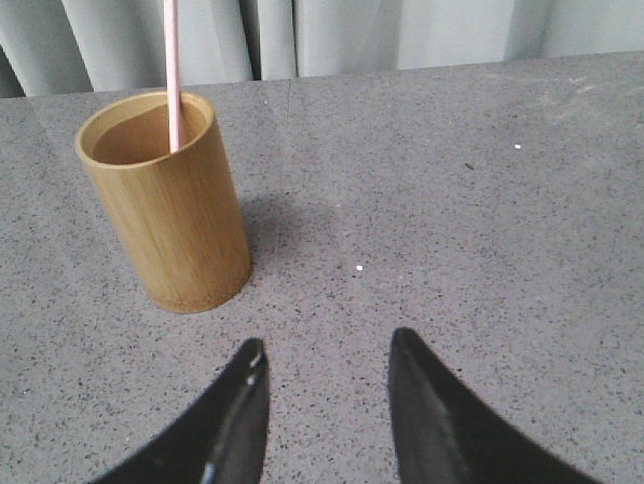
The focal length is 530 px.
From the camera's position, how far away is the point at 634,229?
0.396 metres

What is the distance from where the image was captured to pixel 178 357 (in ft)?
1.136

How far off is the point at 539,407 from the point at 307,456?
133 mm

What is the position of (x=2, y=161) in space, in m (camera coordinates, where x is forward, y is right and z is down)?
(0.529, -0.315, -0.079)

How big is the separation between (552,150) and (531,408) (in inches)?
10.17

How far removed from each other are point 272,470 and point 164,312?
0.138 meters

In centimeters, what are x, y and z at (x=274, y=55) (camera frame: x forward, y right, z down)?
(59.3, -5.3, -20.9)

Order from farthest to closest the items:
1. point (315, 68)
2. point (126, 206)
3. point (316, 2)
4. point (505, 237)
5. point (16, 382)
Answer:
1. point (315, 68)
2. point (316, 2)
3. point (505, 237)
4. point (16, 382)
5. point (126, 206)

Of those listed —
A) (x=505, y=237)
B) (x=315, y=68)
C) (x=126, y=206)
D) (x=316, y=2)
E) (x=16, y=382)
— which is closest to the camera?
(x=126, y=206)

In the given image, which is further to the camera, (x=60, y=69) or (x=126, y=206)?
(x=60, y=69)

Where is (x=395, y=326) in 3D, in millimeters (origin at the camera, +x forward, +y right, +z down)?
(350, 48, 56)

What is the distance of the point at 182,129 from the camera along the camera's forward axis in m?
0.347

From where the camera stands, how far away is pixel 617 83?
54.4 centimetres

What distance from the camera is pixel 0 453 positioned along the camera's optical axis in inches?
12.20

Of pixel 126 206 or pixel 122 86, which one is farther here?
pixel 122 86

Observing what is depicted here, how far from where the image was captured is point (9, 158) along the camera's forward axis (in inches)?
20.97

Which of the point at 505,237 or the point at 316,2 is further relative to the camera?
the point at 316,2

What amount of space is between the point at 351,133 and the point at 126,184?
279mm

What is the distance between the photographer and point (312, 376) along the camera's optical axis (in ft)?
1.079

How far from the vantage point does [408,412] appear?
9.4 cm

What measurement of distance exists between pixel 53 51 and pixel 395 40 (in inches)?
15.74

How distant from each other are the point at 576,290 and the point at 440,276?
3.51 inches

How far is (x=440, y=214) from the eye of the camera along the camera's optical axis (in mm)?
425
